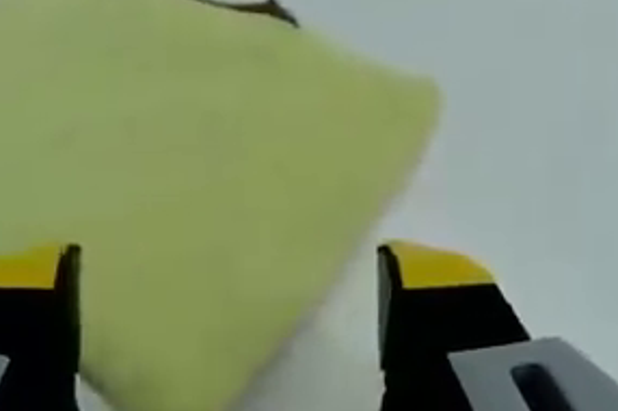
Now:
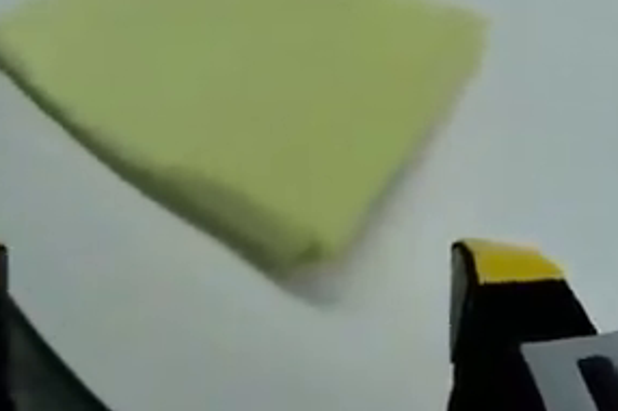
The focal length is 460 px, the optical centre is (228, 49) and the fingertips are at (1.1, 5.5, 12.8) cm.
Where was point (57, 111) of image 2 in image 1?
out of view
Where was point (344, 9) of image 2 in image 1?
[256, 70]
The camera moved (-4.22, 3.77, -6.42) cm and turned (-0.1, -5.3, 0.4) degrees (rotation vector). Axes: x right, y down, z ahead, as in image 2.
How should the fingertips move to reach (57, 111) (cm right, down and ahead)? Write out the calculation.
Match in image 1: out of view, so can't triangulate
Depth by eye ≈ 30.3 cm
Right of the camera ≈ -11.9 cm
Down from the camera ≈ 4.3 cm
From the fingertips = (right, down, depth) - fingertips = (-11.9, 4.3, 30.3) - (1.1, 5.5, 12.8) = (-13.0, -1.2, 17.5) cm
Between the fingers? no
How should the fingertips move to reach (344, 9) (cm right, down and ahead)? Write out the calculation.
Match in image 1: (256, 70)
Lens distortion: small
Without the rotation = (256, 70) rotated by (0.1, 5.3, -0.4) degrees = (299, 69)
Parallax in y = 69 - 9 = 60 px
Pixels from centre = 69 - 49 = 20 px
Depth = (focal length * move down - pixels from centre * move ahead) / parallax = (460 * 3.77 - 20 * (-6.42)) / 60 = (1734.2 - (-128.4)) / 60 = 1862.6 / 60 = 31.0 cm
Right of the camera ≈ 8.1 cm
Down from the camera ≈ -2.7 cm
From the fingertips = (right, down, depth) - fingertips = (8.1, -2.7, 31.0) - (1.1, 5.5, 12.8) = (7.0, -8.2, 18.2) cm
Between the fingers? no
